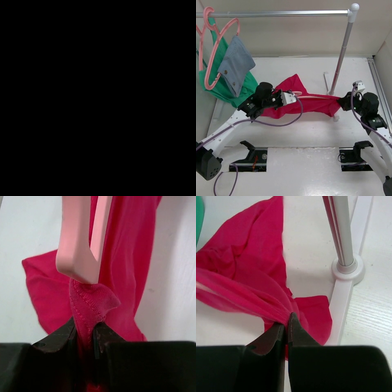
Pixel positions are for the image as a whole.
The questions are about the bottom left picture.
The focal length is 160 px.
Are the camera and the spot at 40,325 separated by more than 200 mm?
Yep.
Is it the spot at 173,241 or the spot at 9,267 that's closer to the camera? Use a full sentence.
Between the spot at 173,241 and the spot at 9,267, the one more in the foreground is the spot at 173,241.
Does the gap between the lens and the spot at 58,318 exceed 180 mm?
Yep.
